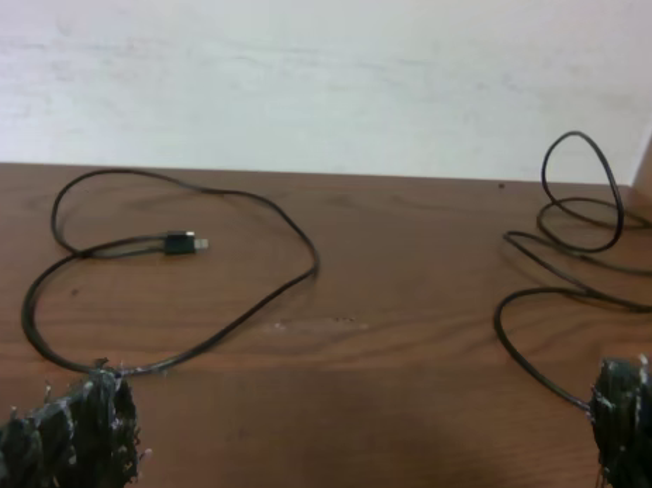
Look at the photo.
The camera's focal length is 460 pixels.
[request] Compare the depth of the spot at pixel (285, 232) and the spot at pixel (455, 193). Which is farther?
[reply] spot at pixel (455, 193)
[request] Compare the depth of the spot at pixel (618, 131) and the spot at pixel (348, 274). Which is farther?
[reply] spot at pixel (618, 131)
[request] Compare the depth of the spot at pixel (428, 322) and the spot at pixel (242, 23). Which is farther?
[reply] spot at pixel (242, 23)
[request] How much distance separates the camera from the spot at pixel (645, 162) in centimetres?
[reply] 63.7
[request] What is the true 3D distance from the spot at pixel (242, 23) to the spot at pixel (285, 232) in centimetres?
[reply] 24.8
